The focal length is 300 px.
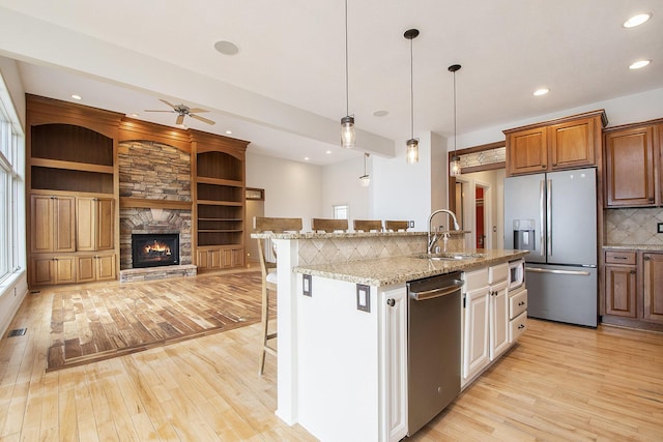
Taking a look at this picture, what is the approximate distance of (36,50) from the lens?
8.23 ft

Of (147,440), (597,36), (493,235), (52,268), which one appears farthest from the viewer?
(493,235)

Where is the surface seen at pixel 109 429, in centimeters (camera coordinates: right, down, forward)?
(-126, 118, 168)

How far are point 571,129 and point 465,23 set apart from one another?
7.19ft

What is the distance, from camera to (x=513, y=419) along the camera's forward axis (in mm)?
1760

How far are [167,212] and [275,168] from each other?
336 cm

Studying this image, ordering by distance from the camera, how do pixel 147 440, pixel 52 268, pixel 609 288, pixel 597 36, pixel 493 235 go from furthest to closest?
pixel 493 235
pixel 52 268
pixel 609 288
pixel 597 36
pixel 147 440

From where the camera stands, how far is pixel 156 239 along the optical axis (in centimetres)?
648

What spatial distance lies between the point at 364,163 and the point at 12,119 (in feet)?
23.3

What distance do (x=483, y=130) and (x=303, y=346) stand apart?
5168 mm

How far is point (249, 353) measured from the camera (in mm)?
2684

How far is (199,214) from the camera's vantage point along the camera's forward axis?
7.41m

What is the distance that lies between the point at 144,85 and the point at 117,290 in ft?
12.5

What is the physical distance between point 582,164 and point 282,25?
3.71 meters

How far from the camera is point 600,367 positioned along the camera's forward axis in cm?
240

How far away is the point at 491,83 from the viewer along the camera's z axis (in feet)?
11.8

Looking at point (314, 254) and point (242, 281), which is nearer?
point (314, 254)

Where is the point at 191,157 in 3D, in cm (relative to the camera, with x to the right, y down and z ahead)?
(-324, -146, 683)

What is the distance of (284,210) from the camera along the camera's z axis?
30.0 ft

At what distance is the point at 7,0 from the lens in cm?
227

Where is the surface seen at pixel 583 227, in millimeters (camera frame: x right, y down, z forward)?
(2916, 72, 3424)

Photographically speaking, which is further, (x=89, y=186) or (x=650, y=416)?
(x=89, y=186)

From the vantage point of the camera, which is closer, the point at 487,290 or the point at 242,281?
the point at 487,290
